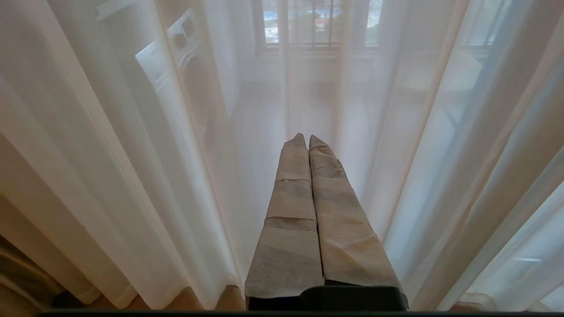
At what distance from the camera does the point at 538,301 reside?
75.0 cm

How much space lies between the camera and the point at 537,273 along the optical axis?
0.714m

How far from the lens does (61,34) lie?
1.553 feet

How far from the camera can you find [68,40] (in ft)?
1.570

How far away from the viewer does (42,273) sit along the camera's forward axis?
720 mm

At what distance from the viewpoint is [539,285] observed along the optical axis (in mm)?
731

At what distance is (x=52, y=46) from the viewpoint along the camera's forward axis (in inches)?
18.92

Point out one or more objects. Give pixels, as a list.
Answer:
- sheer curtain (131, 154)

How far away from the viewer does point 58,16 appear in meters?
0.463
